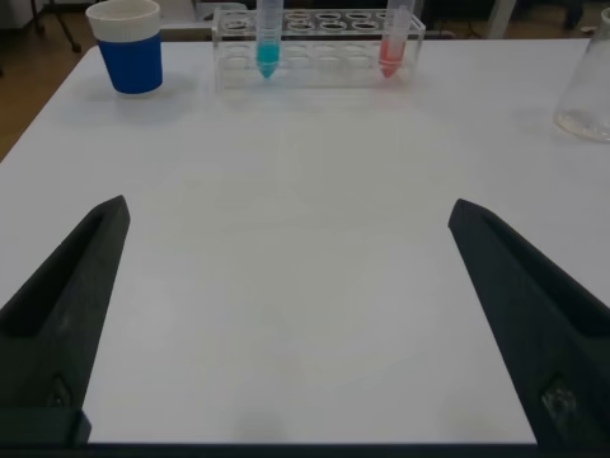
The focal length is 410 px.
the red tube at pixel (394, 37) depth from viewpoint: 472 mm
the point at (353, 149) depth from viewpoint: 411 mm
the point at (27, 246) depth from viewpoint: 287 mm
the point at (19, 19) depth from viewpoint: 2484 mm
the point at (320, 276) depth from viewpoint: 291 mm
